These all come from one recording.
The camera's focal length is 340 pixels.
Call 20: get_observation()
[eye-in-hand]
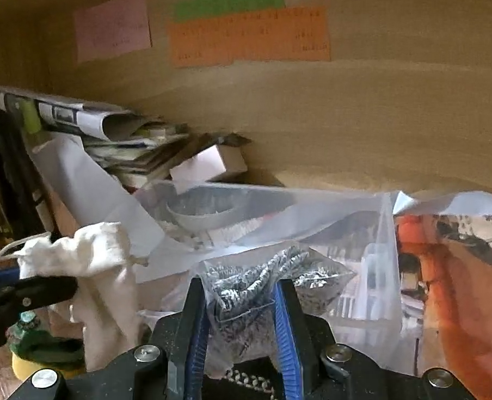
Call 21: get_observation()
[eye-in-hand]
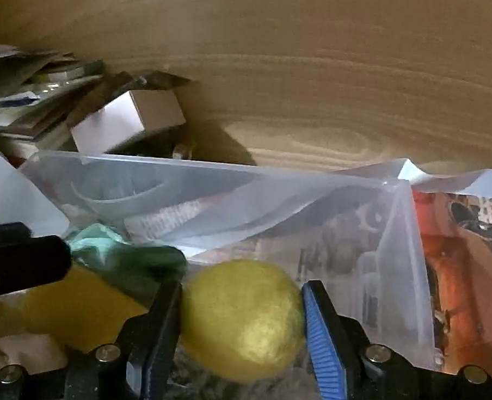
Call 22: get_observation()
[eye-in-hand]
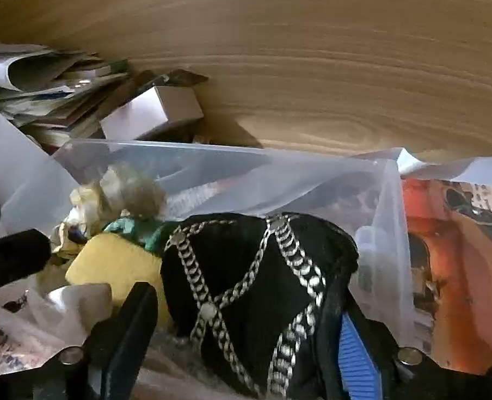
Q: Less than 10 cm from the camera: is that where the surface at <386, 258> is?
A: No.
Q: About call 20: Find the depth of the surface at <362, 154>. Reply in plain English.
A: Looking through the camera, the surface at <362, 154> is about 38.7 cm away.
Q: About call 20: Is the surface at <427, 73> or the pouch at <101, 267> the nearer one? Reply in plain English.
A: Of the surface at <427, 73> and the pouch at <101, 267>, the one in front from the camera's view is the pouch at <101, 267>.
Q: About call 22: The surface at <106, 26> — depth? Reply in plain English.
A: The estimated depth of the surface at <106, 26> from the camera is 30.3 cm.
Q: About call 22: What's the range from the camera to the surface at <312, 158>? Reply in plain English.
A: The scene depth at the surface at <312, 158> is 21.1 cm.
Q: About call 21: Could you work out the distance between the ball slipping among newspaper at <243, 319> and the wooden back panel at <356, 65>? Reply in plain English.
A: The direct distance between the ball slipping among newspaper at <243, 319> and the wooden back panel at <356, 65> works out to 21.0 cm.
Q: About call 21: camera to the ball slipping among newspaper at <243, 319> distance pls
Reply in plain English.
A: Seen from the camera, the ball slipping among newspaper at <243, 319> lies at a depth of 10.0 cm.
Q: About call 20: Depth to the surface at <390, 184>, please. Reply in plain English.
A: Along the camera's viewing axis, the surface at <390, 184> is 38.8 cm out.
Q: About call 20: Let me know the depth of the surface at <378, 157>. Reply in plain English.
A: From where the picture was taken, the surface at <378, 157> is about 38.0 cm away.
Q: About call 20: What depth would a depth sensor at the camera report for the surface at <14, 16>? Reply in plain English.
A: The depth of the surface at <14, 16> is 34.5 cm.
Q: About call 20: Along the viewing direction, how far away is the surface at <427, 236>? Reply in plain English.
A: The scene depth at the surface at <427, 236> is 37.1 cm.
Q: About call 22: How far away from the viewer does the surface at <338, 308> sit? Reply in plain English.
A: From the look of it, the surface at <338, 308> is 9.9 cm from the camera.
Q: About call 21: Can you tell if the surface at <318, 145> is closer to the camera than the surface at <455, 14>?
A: No.
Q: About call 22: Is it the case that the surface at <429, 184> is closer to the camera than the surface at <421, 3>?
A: No.
